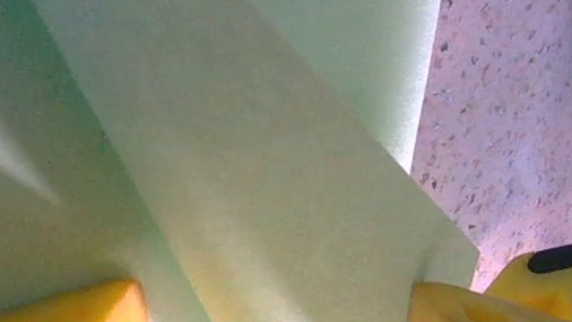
**Question:** How far away from the fingertips is the pale green paper at pixel (301, 235)?
**Answer:** 0.017 metres

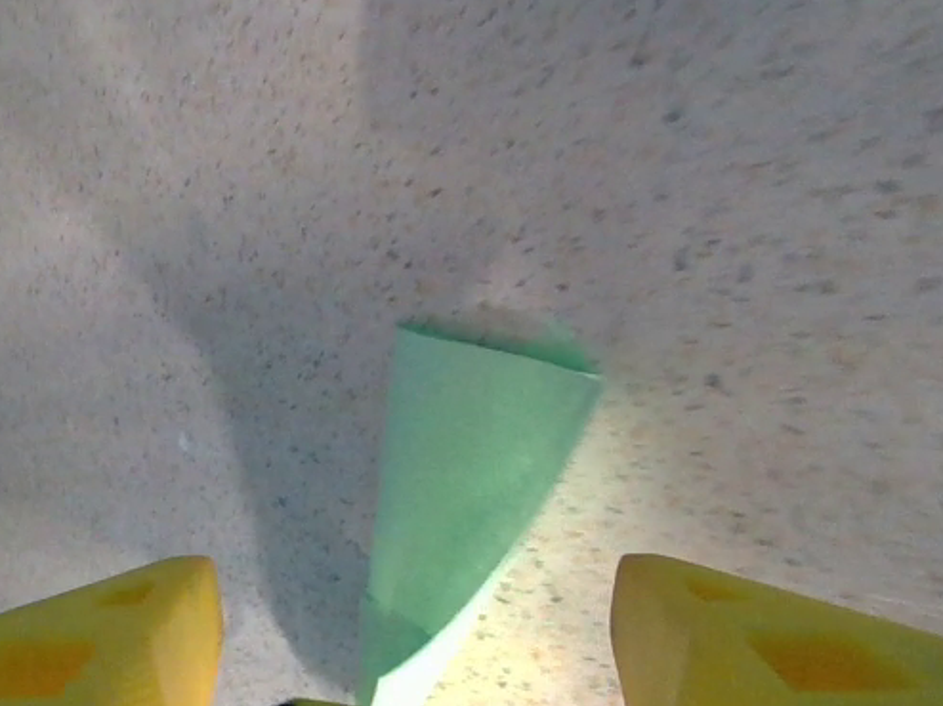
**Question:** How far away from the fingertips is the pale green paper at pixel (487, 413)?
[A] 0.303 metres
[B] 0.634 metres
[C] 0.145 metres
[D] 0.069 metres
**Answer:** [C] 0.145 metres

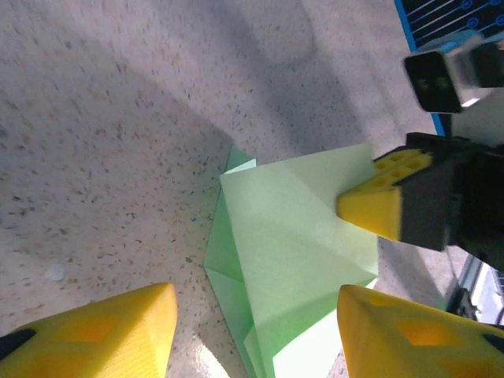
**Question:** How far away from the fingertips is the paper at pixel (286, 253)?
[A] 0.096 metres
[B] 0.153 metres
**Answer:** [A] 0.096 metres

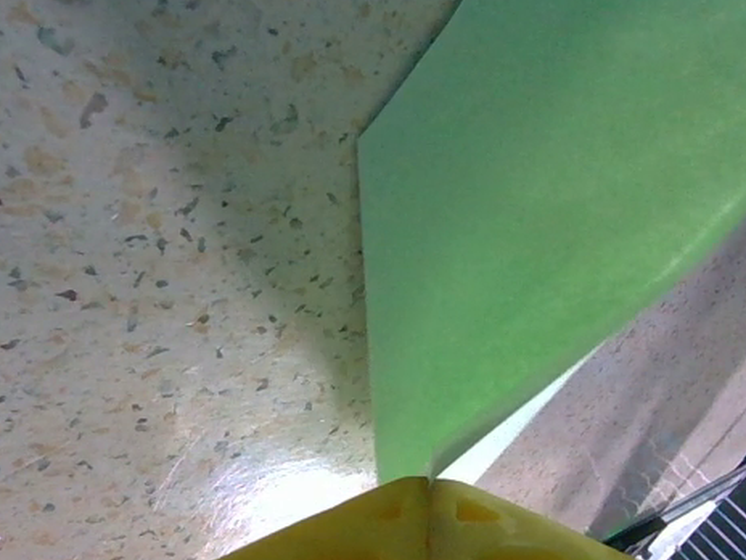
**Question:** How far away from the fingertips is the paper at pixel (650, 52)?
[A] 0.208 metres
[B] 0.101 metres
**Answer:** [B] 0.101 metres

